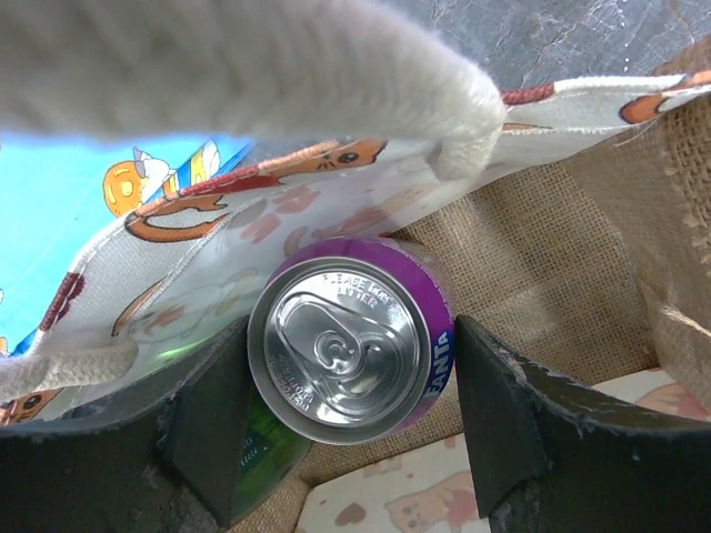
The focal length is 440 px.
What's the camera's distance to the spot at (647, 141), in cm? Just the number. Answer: 9.6
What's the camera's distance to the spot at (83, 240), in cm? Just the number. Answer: 25.4
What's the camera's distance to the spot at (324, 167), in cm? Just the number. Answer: 8.7
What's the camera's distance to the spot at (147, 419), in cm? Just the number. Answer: 6.9
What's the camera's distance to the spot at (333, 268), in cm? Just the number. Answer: 12.2
